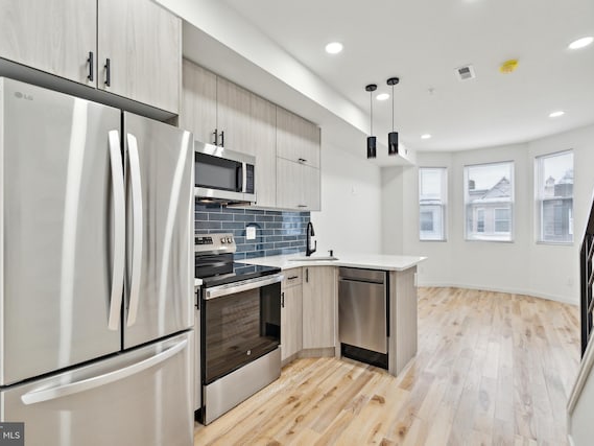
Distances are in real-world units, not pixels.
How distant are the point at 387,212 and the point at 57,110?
5773 millimetres

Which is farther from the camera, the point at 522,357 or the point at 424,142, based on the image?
the point at 424,142

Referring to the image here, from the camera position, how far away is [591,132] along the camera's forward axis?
4760 millimetres

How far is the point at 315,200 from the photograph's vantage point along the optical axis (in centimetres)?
357

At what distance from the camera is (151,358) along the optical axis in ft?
4.70

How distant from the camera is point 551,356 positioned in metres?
3.12

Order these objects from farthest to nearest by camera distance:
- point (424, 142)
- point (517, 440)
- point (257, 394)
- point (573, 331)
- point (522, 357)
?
point (424, 142) → point (573, 331) → point (522, 357) → point (257, 394) → point (517, 440)

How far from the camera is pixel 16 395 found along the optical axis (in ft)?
3.51

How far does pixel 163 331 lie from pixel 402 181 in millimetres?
5490

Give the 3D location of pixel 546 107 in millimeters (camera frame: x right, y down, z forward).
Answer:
(3046, -1418, 4028)

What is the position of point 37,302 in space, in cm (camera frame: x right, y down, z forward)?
(-93, 28, 111)

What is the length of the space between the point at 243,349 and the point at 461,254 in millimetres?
5443

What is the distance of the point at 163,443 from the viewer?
4.97 feet

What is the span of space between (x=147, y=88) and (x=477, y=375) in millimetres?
3170

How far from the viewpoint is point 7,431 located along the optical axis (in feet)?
3.50

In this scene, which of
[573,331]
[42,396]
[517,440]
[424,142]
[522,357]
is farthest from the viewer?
[424,142]

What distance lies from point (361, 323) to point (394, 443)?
3.56 feet

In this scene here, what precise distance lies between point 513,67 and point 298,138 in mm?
2029

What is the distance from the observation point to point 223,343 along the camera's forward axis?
6.94ft

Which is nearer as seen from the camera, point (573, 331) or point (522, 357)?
point (522, 357)

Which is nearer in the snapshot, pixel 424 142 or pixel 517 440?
pixel 517 440

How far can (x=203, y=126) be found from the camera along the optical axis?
230 centimetres

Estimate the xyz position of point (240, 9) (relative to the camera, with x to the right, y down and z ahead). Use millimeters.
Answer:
(-384, -1439, 2150)
